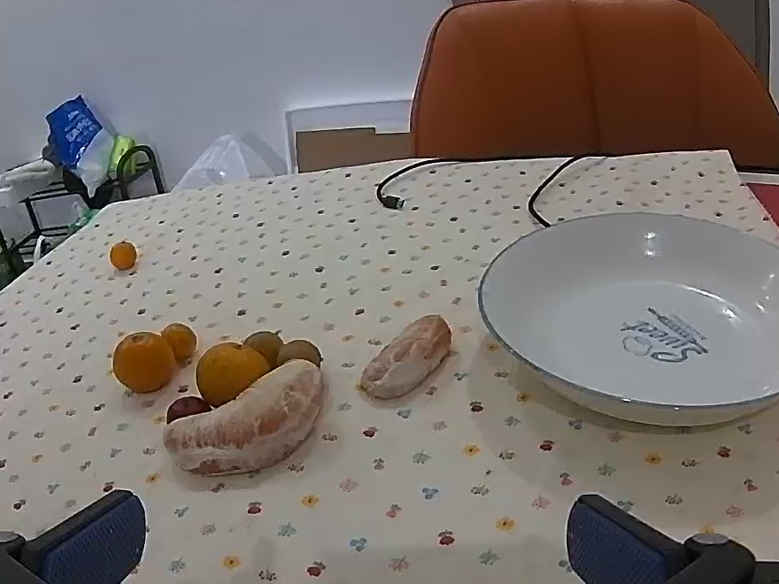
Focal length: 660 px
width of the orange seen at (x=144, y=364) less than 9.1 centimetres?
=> Yes
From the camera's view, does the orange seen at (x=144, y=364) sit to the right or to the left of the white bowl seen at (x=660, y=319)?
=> Left
